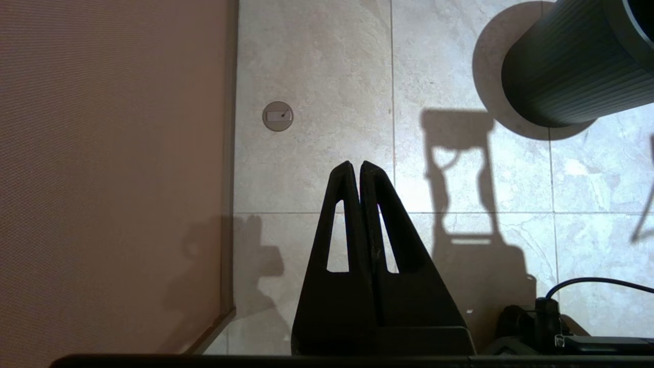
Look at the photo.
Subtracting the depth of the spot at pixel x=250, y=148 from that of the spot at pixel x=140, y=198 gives -291 mm.
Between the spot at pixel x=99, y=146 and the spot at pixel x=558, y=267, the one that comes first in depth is the spot at pixel x=99, y=146.
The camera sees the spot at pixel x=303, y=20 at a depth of 656 mm.
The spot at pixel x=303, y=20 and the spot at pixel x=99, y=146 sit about 500 mm from each other.
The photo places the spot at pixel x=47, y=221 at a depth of 232 mm.
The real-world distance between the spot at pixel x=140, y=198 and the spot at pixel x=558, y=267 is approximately 705 mm.
